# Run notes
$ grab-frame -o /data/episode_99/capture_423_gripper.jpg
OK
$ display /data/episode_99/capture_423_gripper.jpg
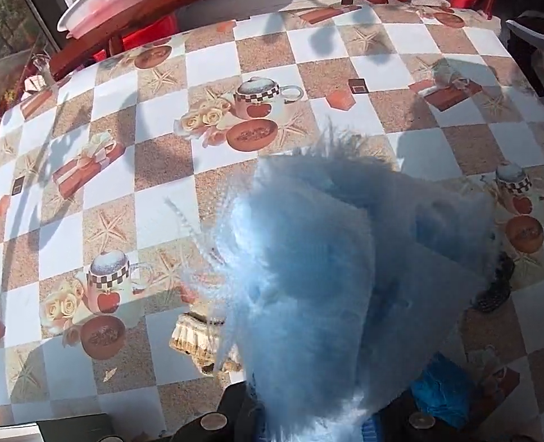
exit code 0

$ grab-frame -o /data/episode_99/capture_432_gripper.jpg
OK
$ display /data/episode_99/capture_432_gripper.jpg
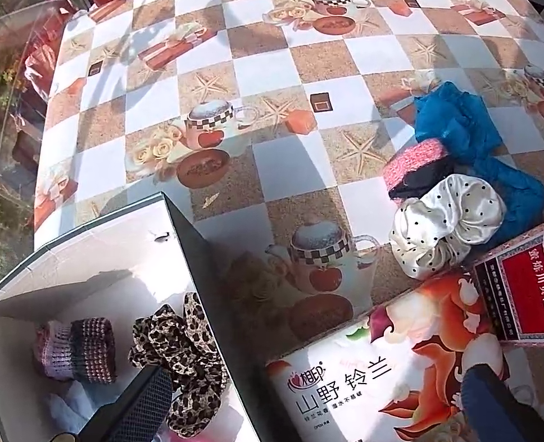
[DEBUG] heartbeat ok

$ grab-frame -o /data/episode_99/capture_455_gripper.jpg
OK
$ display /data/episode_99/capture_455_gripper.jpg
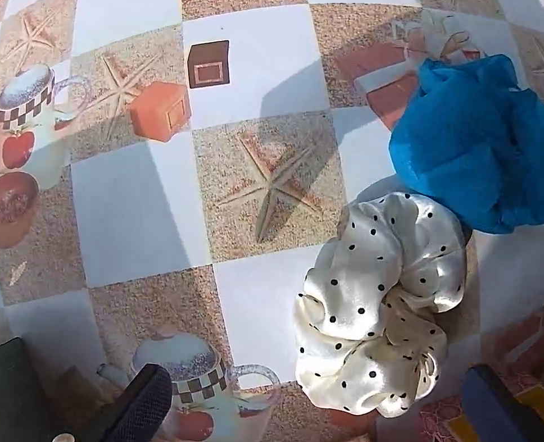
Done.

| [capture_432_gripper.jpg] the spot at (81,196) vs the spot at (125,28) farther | the spot at (125,28) |
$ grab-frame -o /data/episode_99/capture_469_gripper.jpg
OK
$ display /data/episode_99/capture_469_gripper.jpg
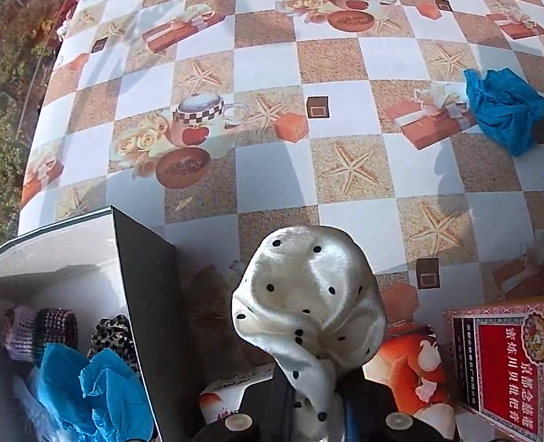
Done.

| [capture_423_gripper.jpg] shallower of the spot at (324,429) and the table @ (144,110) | the spot at (324,429) |
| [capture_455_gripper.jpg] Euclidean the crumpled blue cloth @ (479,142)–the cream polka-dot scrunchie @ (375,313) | 0.08 m |
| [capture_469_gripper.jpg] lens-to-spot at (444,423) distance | 0.16 m |
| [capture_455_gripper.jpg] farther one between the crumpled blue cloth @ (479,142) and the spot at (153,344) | the spot at (153,344) |
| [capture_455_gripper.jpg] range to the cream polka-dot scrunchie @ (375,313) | 0.11 m |
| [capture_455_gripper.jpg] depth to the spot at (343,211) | 0.16 m |
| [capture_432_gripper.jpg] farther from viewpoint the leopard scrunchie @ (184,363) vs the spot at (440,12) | the spot at (440,12) |
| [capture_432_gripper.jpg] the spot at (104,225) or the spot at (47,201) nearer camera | the spot at (104,225) |
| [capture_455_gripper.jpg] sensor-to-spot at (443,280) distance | 0.13 m |
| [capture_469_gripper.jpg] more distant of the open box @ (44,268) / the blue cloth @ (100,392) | the open box |
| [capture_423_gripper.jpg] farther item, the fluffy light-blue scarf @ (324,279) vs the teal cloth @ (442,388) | the teal cloth |
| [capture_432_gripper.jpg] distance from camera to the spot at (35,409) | 0.21 m |
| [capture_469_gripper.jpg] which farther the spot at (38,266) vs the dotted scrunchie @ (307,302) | the spot at (38,266) |
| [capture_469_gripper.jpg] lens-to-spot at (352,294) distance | 0.10 m |
